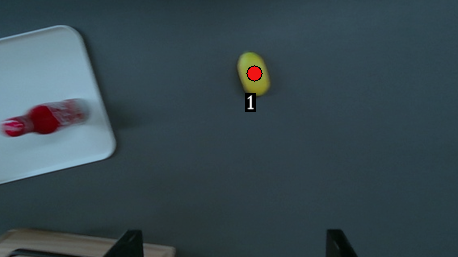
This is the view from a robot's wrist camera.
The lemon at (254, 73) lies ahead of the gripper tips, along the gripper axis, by 43.0 centimetres.
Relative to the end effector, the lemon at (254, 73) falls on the right.
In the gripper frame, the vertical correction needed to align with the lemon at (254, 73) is 10.0 centimetres up.
